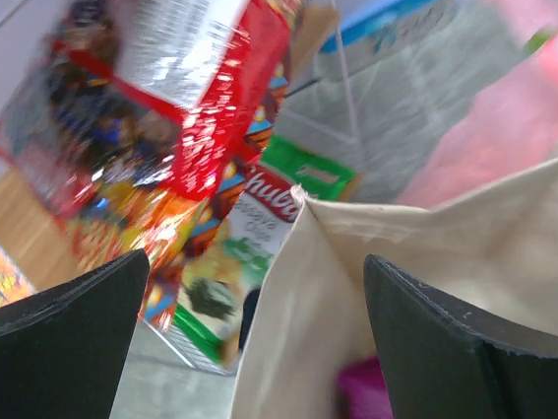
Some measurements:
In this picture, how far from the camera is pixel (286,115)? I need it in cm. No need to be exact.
59cm
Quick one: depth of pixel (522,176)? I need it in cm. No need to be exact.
19cm
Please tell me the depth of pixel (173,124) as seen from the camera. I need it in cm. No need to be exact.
20cm
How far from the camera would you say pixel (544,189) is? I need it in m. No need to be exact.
0.20m
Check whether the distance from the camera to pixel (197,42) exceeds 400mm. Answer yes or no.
no
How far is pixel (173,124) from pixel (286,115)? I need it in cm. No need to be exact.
40cm
